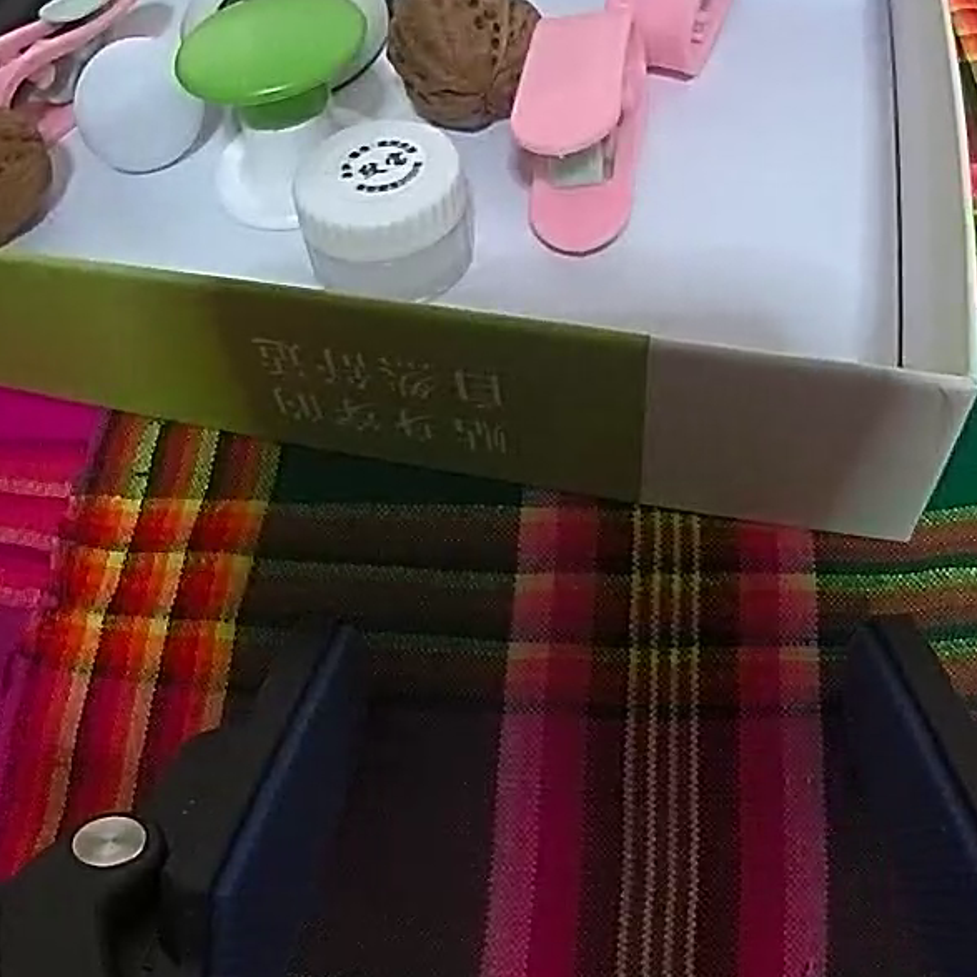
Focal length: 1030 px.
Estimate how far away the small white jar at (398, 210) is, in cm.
15.5
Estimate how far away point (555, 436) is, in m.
0.129
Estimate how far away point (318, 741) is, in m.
0.095
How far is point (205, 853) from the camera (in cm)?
7.2
